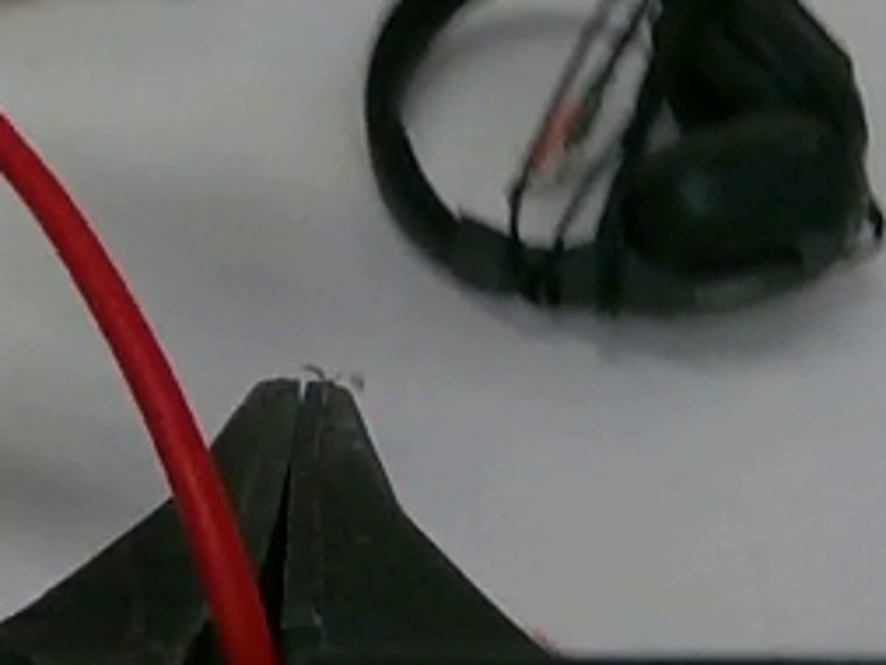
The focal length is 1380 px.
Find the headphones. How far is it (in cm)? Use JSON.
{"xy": [730, 197], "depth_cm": 44.1}
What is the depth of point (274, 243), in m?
0.491
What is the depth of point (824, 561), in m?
0.444
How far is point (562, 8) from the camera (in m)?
0.571
